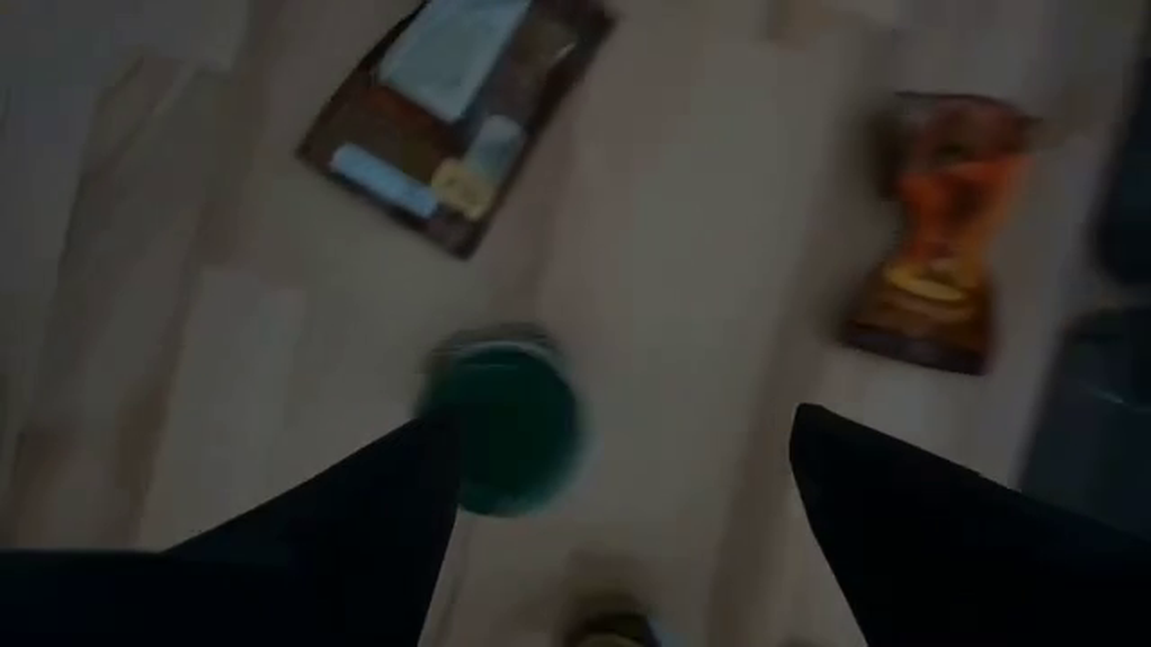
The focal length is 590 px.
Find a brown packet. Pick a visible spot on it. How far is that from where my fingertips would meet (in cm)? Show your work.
Where the fingertips would meet: pixel (636, 428), depth ~ 10.9 cm
Brown packet: pixel (434, 117), depth ~ 23.5 cm
Forward = object depth - fingertip depth = 23.5 - 10.9 = 12.6 cm
Right of the fingertips ~ -6.9 cm
Down from the fingertips ~ -10.3 cm
Distance = sqrt(forward**2 + right**2 + down**2) = sqrt(12.6**2 + (-6.9)**2 + (-10.3)**2) = 17.7 cm
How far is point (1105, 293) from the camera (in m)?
0.293
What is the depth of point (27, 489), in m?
0.237
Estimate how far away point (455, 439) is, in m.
0.101
